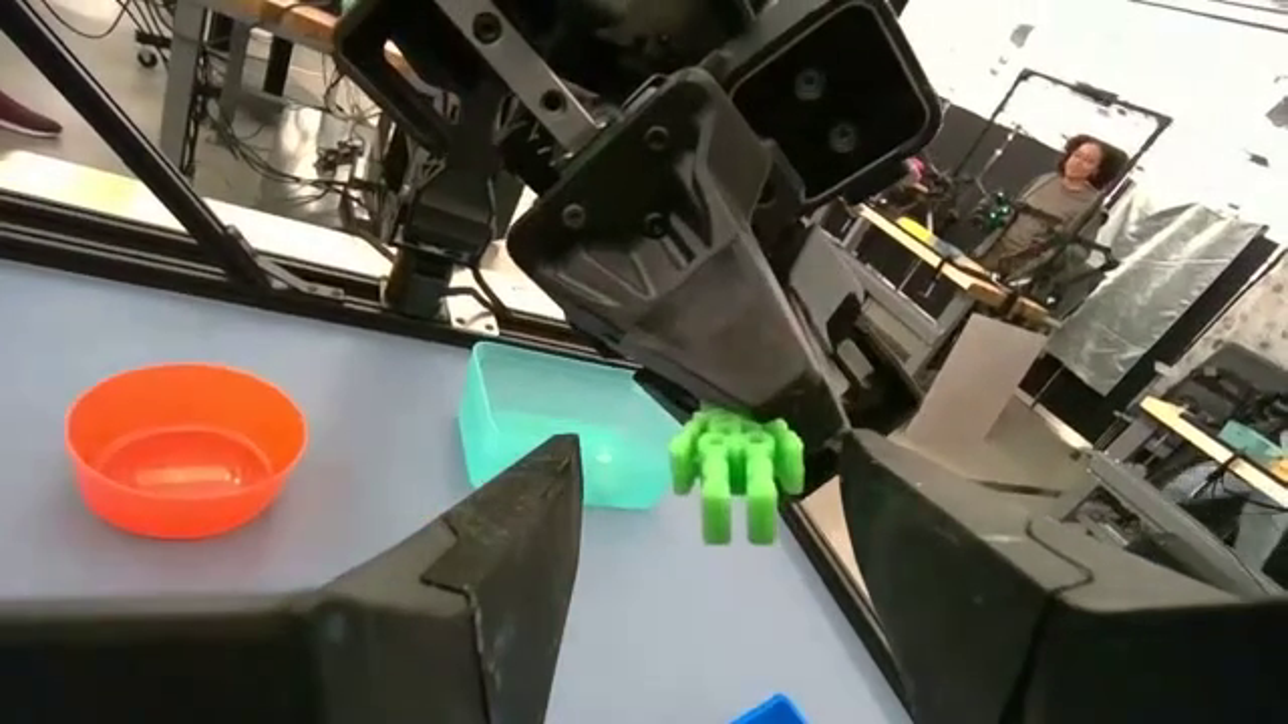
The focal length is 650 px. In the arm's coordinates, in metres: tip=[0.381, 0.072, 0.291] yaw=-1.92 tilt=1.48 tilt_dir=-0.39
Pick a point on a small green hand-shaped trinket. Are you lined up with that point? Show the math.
Small green hand-shaped trinket: pixel (735, 457)
Going straight down, the gripper lands at: (705, 471)
Offset right in the image: about 0.004 m
Offset up in the image: about 0.003 m
Image right, in the arm's axes = (cos(yaw), sin(yaw)) = (cos(-1.92), sin(-1.92)) = (-0.342, -0.940)
Image up, in the arm's axes = (-sin(yaw), cos(yaw)) = (0.940, -0.342)
Move = offset right * image right + offset up * image up = 0.004 * (-0.342, -0.940) + 0.003 * (0.940, -0.342) = (0.001, -0.005) m
Target = tip + move = (0.381, 0.072) + (0.001, -0.005) = (0.382, 0.067) m
Distance to move = sqrt(0.001^2 + (-0.005)^2) = 0.005 m
Lined up (within 0.02 m)? 0.005 < 0.02, so yes
